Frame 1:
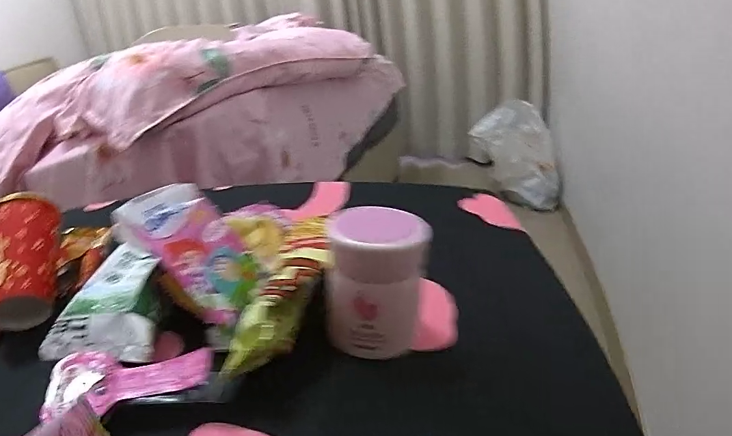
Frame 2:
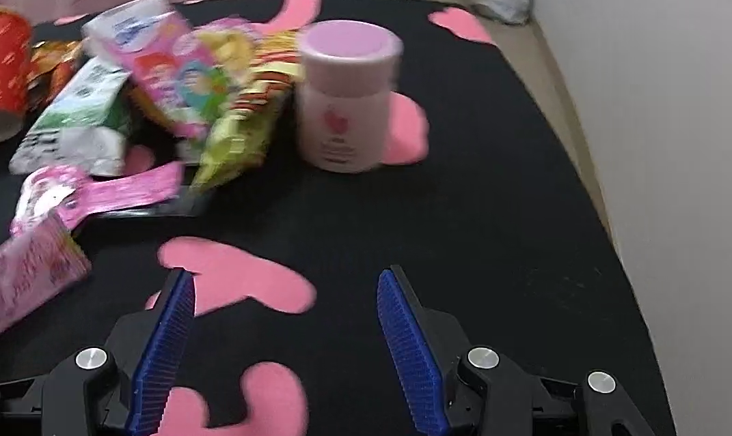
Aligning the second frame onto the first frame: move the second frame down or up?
Down

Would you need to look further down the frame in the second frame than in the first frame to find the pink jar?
No

